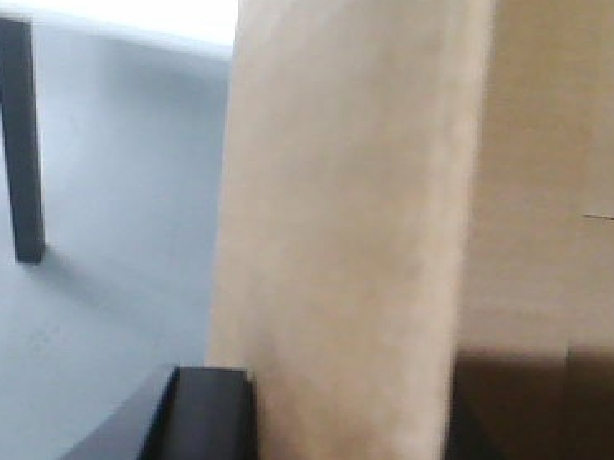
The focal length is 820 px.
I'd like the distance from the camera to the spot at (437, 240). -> 2.5 inches
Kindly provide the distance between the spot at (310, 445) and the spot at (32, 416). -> 48.0 inches
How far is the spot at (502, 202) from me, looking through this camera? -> 12.7 inches
